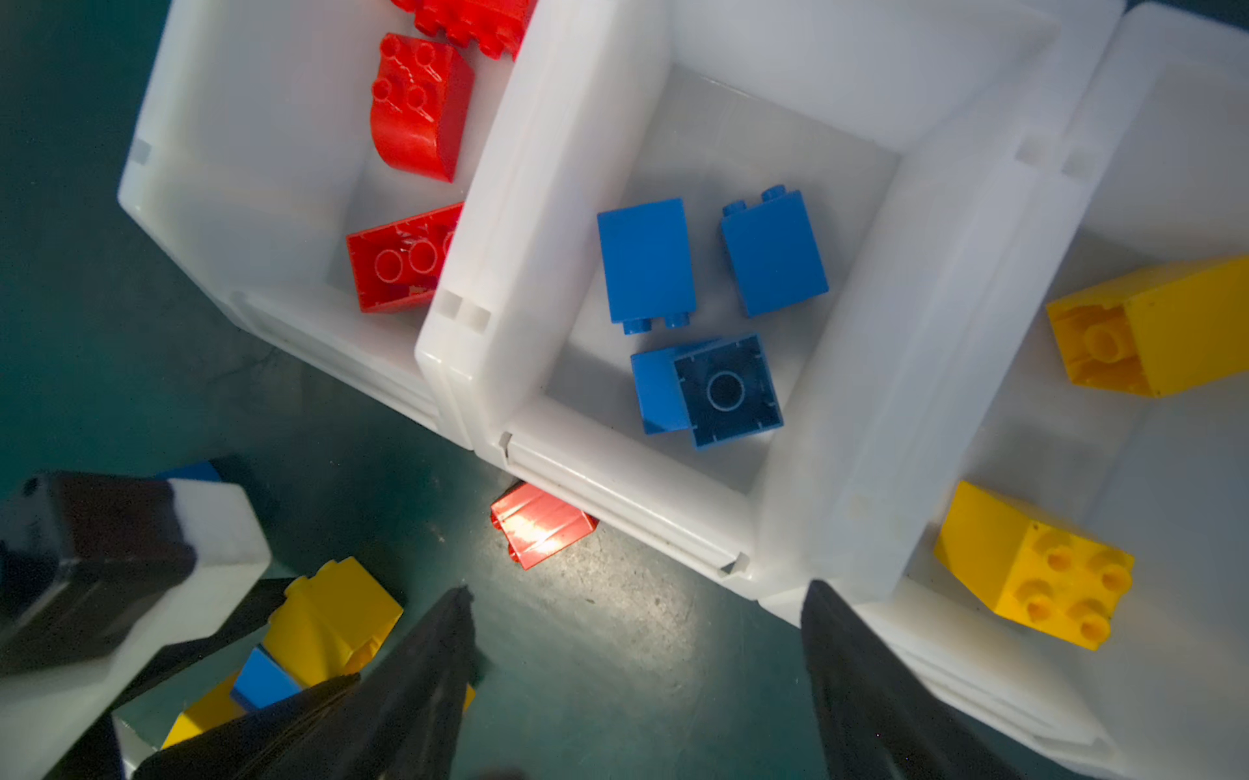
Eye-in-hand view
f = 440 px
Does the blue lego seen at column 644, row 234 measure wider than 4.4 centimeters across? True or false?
False.

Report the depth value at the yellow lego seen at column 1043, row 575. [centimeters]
14.1

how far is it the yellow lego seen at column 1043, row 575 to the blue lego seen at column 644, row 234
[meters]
0.169

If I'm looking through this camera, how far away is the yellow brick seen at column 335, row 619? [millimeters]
202

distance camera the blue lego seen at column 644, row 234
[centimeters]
16.0

